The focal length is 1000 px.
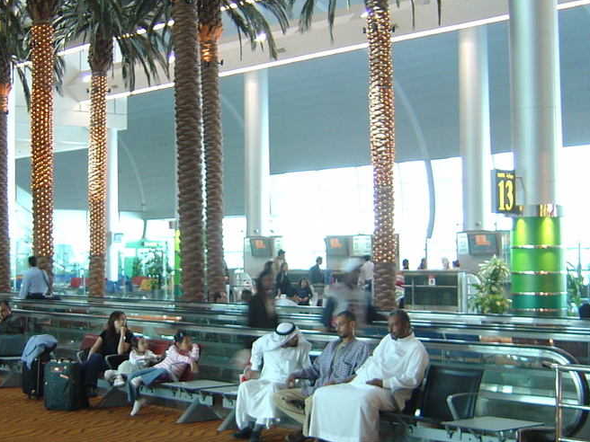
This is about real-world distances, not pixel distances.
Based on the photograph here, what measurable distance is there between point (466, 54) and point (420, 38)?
9.36 metres

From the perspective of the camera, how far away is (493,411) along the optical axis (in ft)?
32.7

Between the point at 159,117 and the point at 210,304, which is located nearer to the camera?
the point at 210,304

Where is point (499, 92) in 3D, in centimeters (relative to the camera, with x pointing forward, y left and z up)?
(4351, -871, 553)

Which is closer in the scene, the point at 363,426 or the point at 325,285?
the point at 363,426

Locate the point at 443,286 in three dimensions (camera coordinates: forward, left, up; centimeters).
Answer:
(2492, -363, -159)

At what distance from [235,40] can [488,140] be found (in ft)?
30.3

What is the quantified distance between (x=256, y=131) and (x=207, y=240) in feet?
50.0

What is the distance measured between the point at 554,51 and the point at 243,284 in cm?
1411

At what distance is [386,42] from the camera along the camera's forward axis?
19.7 m

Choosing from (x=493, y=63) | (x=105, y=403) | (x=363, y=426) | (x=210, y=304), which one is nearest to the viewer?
(x=363, y=426)

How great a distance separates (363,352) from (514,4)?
10831 mm

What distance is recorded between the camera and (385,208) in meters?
19.4

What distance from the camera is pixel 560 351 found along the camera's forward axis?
9.59m

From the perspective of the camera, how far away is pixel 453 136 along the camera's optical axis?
1785 inches

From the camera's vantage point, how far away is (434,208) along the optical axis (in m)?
47.1

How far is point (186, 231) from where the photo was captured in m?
18.3

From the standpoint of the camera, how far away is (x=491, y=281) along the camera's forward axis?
2144 centimetres

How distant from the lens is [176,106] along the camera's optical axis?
18613 millimetres

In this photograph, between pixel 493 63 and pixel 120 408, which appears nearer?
pixel 120 408

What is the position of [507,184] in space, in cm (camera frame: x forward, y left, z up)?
(1828, -379, 66)

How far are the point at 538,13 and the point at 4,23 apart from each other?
12241mm

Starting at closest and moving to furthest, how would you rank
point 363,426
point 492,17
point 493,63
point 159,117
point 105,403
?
1. point 363,426
2. point 105,403
3. point 492,17
4. point 493,63
5. point 159,117
